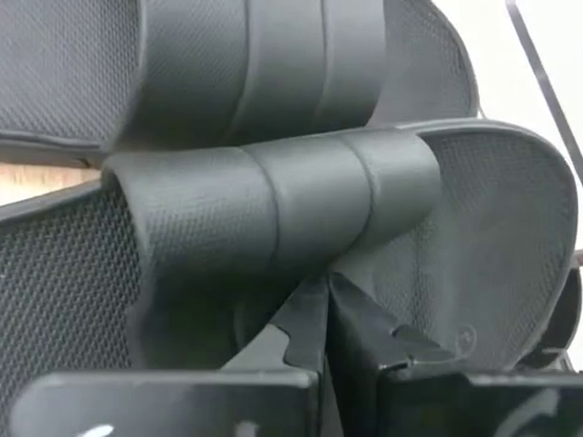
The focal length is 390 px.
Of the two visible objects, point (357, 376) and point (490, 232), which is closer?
point (357, 376)

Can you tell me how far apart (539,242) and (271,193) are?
0.121m

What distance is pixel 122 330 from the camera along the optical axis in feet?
0.329

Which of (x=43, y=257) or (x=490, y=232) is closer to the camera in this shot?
(x=43, y=257)

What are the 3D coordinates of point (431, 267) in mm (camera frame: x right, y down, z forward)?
(49, 17, 139)

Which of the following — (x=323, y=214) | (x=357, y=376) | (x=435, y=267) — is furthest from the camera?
(x=435, y=267)

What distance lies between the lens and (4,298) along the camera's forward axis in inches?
3.50

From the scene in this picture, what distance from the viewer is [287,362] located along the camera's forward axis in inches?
2.38

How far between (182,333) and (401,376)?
6.6 centimetres

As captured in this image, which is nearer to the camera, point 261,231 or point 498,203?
point 261,231

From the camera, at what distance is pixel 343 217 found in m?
0.102

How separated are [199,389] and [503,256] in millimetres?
146

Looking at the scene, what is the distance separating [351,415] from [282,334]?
24 millimetres

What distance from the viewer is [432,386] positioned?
0.145ft

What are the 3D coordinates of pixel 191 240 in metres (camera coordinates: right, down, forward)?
(-0.021, 0.005, 0.084)

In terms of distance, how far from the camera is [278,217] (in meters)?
0.093

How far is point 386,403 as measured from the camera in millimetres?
57

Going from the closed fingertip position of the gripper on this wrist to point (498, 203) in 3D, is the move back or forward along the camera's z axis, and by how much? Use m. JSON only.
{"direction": "forward", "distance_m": 0.039}

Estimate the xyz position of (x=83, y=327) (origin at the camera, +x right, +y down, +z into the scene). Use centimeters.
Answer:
(-5.2, 2.7, 9.8)

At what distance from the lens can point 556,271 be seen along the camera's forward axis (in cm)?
15.9

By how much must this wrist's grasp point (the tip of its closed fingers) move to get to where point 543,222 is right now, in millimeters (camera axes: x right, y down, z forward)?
(91, -18, 47)

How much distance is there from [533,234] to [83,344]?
0.527ft

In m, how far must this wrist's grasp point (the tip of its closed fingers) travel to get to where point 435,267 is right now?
0.052

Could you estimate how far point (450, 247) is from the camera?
141mm

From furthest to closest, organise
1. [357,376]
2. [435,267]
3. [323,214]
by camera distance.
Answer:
[435,267]
[323,214]
[357,376]

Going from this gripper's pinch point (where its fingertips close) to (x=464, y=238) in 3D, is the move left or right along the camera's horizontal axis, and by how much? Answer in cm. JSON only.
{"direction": "right", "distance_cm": 5.4}

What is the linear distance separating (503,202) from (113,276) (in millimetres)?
136
